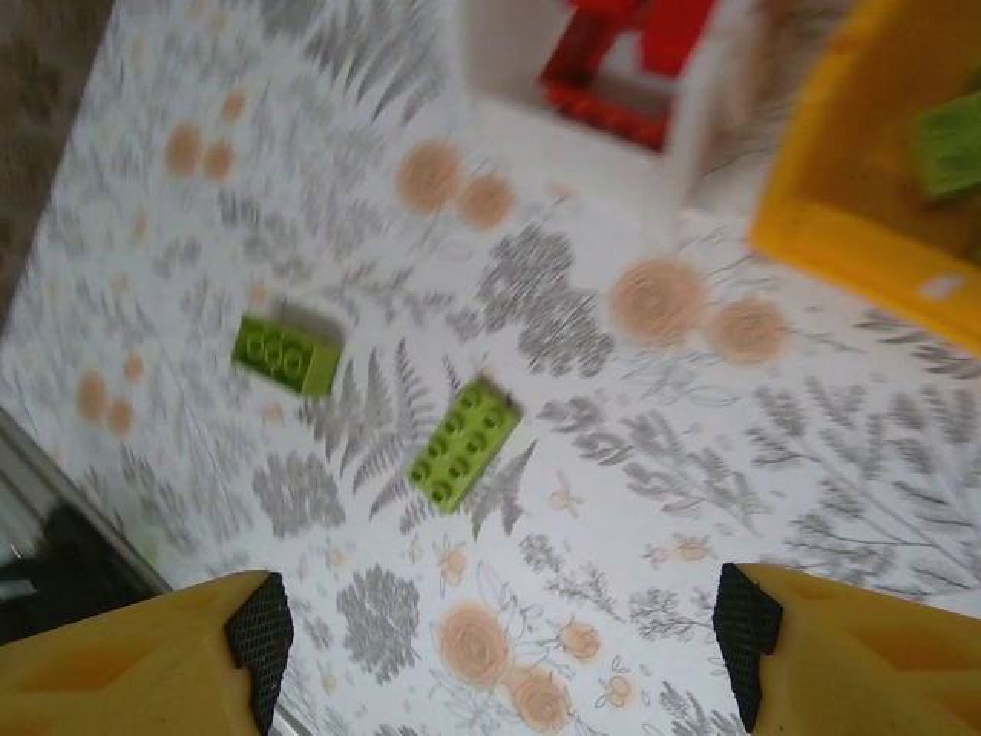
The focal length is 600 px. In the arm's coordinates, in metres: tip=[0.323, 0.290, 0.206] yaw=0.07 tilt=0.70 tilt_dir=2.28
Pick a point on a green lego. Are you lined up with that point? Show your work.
Green lego: pixel (482, 417)
Going straight down, the gripper lands at: (690, 487)
Error right in the image ≈ -0.096 m
Error up in the image ≈ 0.033 m
Image right, in the arm's axes = (cos(yaw), sin(yaw)) = (cos(0.07), sin(0.07)) = (0.998, 0.070)
Image up, in the arm's axes = (-sin(yaw), cos(yaw)) = (-0.070, 0.998)
Move = error right · image right + error up · image up = -0.096 · (0.998, 0.070) + 0.033 · (-0.070, 0.998) = (-0.098, 0.026) m
New position = tip + move = (0.323, 0.290) + (-0.098, 0.026) = (0.225, 0.316) m
Length of the move = √((-0.098)² + 0.026²) = 0.101 m
Lined up (within 0.02 m)? 0.101 ≥ 0.02, so no
